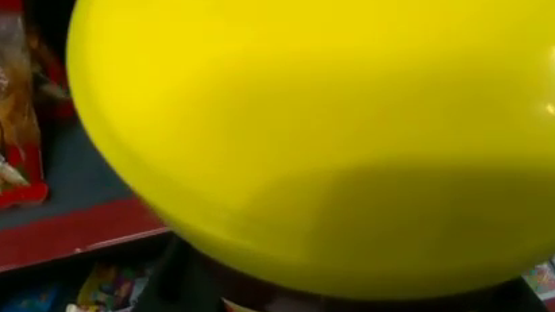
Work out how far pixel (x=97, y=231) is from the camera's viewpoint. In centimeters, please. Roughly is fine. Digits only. 40
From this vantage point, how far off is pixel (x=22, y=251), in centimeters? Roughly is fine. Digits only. 42
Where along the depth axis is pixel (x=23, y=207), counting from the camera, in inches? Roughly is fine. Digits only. 17
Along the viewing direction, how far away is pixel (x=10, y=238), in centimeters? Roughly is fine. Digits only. 41
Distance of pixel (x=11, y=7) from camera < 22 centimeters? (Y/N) N.
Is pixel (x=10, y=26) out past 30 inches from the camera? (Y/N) N.
